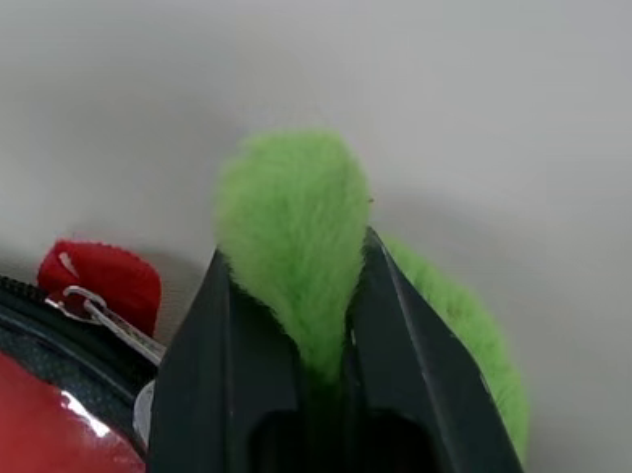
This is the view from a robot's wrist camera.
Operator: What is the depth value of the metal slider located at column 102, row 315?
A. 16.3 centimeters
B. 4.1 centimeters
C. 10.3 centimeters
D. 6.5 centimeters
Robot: C. 10.3 centimeters
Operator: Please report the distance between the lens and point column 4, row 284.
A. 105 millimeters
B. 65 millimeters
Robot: A. 105 millimeters
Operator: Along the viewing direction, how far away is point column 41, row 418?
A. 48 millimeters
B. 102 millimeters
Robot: B. 102 millimeters
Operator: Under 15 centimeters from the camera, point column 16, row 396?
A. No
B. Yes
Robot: B. Yes
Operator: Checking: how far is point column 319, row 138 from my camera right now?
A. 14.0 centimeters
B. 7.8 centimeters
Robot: B. 7.8 centimeters
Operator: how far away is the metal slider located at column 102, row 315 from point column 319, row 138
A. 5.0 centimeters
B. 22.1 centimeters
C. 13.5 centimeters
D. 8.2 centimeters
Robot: A. 5.0 centimeters
